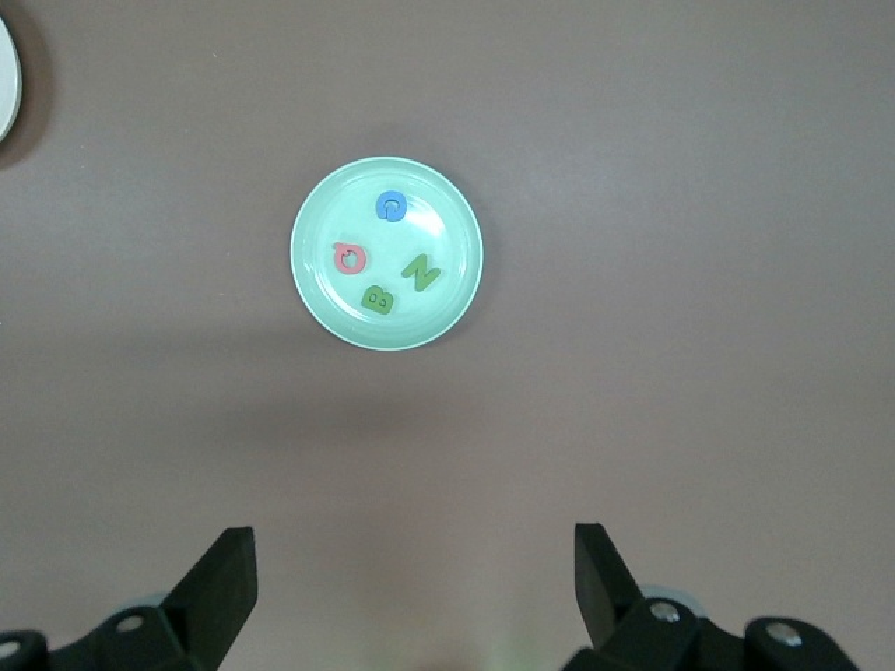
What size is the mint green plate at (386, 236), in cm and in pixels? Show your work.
True size ≈ 19.8 cm
Edge pixels: (387, 157), (387, 350)
Size in pixels = 350 − 157 = 193 px
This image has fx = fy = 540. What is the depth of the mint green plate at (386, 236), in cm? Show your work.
Distance from the camera = focal length × true size / size in pixels = 540 × 19.8 / 193 = 55.4 cm
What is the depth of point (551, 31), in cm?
54.3
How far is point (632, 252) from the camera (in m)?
0.58
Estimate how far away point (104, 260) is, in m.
0.59
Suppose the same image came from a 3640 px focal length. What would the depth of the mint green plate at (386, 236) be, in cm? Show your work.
Distance from the camera = focal length × true size / size in pixels = 3640 × 19.8 / 193 = 373.4 cm
